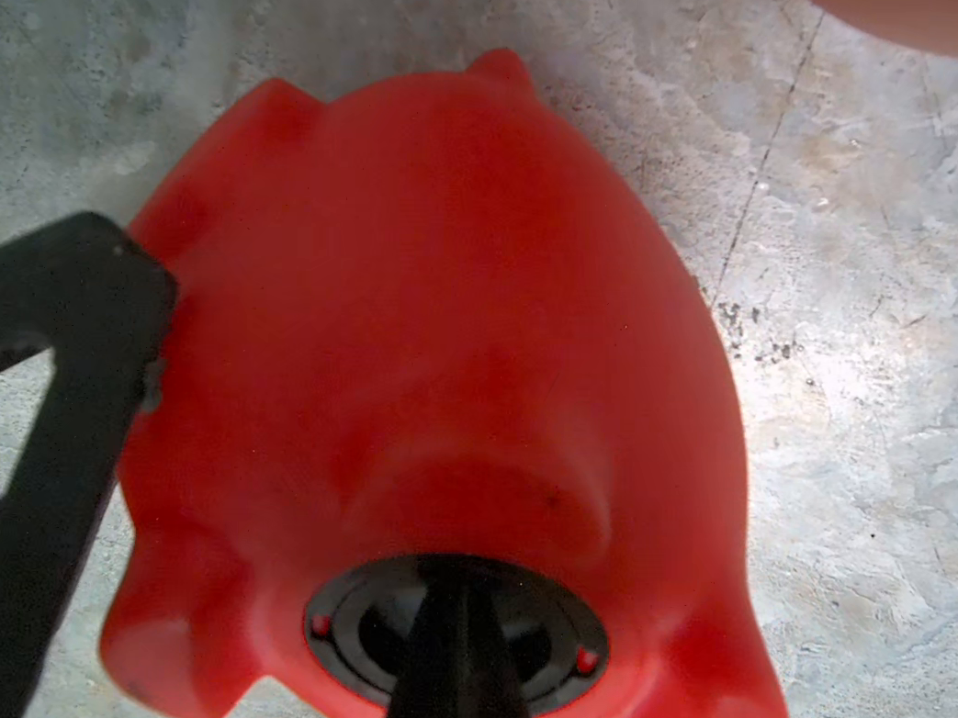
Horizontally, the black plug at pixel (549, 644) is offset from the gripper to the right.
